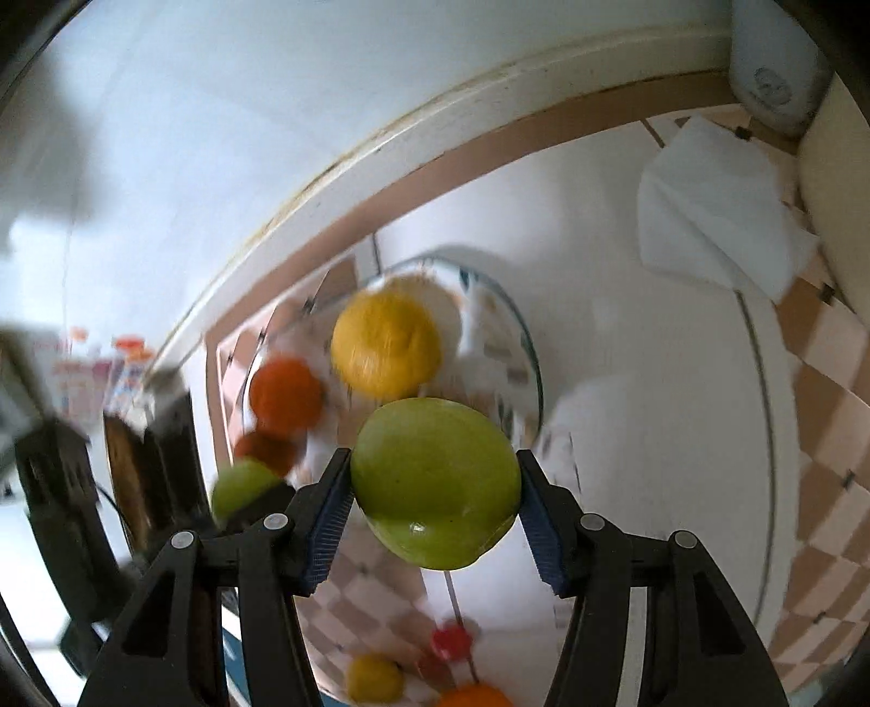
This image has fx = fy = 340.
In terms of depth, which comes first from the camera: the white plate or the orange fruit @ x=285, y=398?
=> The white plate is closer.
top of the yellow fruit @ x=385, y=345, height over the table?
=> Its top is 2.7 in up.
